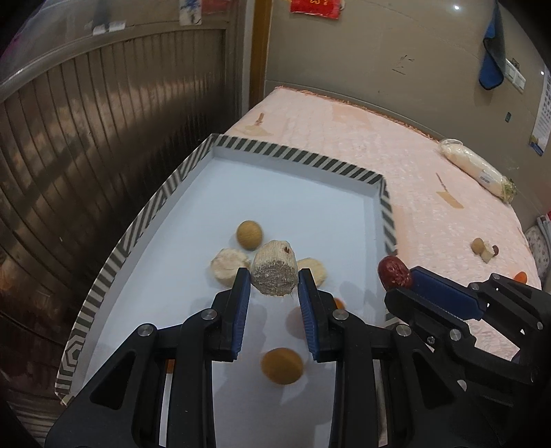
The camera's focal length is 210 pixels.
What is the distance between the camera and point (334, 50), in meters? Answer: Seen from the camera, point (334, 50) lies at a depth of 0.510 m.
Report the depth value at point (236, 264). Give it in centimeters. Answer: Point (236, 264) sits 15.9 cm from the camera.
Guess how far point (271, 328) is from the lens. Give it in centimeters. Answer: The camera is separated from point (271, 328) by 14.8 cm.
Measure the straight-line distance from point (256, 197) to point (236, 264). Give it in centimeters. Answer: A string stretched from point (256, 197) to point (236, 264) would measure 9.4 cm.
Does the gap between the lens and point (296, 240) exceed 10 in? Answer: No.
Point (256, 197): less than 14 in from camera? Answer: Yes.
